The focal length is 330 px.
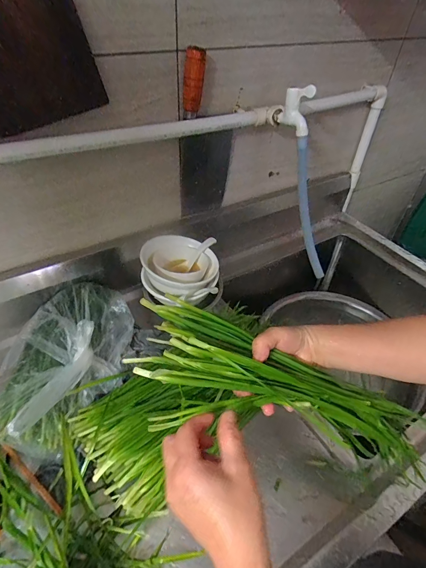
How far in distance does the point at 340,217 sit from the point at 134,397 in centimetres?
86.4

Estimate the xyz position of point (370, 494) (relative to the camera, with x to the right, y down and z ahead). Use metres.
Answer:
(0.232, 0.311, 0.484)

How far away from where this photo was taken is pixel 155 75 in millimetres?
567

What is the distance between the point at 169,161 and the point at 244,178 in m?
0.217

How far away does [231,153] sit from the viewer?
750 millimetres

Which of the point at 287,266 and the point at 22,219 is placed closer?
the point at 22,219

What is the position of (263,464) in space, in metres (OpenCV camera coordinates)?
(0.079, 0.282, 0.513)

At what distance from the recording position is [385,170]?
1.199m

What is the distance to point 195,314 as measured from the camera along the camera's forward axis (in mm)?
414

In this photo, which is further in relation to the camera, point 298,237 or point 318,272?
point 298,237

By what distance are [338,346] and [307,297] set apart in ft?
2.138

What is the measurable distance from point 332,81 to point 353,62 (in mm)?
72

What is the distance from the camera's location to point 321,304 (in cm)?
107.3

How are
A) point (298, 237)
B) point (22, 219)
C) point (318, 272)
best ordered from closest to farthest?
point (22, 219)
point (318, 272)
point (298, 237)

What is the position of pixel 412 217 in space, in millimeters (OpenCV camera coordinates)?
(884, -294, 1452)

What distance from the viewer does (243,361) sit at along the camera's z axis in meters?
0.387

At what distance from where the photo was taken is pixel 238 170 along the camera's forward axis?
0.793 m

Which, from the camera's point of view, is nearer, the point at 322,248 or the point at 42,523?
the point at 42,523

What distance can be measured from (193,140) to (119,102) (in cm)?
15.8

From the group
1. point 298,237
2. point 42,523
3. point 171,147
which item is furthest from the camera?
point 298,237

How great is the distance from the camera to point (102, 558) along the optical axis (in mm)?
414

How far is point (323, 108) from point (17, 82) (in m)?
0.679

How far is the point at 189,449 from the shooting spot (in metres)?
0.292
